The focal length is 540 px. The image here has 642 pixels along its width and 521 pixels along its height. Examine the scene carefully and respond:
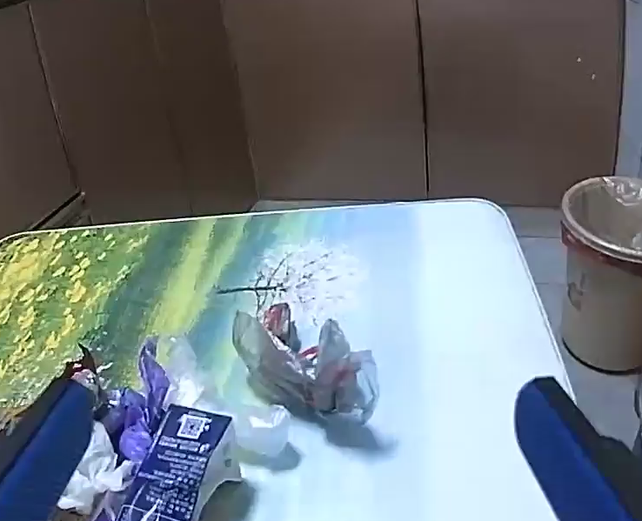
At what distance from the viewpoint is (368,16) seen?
1059 mm

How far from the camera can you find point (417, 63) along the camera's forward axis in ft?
3.579

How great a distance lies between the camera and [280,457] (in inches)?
11.67

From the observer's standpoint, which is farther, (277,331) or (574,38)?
(574,38)

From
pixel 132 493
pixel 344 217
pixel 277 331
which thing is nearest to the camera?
pixel 132 493

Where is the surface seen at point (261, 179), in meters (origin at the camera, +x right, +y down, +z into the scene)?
(-0.154, -0.209, 1.370)

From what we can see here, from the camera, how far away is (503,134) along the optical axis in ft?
3.689

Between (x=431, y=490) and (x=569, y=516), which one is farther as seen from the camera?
(x=431, y=490)

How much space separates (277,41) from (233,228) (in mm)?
776

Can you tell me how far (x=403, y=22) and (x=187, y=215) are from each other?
61.3 centimetres

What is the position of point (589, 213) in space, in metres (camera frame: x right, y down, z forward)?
(0.492, -0.080, 0.889)

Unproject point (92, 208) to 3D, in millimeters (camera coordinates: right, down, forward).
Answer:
(-361, -79, 788)

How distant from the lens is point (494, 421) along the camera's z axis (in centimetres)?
29.6

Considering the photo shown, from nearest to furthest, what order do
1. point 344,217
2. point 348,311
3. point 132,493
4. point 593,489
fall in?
point 593,489
point 132,493
point 348,311
point 344,217

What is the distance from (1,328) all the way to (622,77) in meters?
1.179

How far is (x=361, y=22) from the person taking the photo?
1.071 meters

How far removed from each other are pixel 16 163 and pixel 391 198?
2.926 ft

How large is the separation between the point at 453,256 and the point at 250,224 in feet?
0.670

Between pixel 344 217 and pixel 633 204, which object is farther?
pixel 633 204

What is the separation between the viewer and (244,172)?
51.66 inches

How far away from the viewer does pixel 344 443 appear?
0.300 m

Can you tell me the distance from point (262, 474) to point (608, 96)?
42.58 inches

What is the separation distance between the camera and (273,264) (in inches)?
18.27
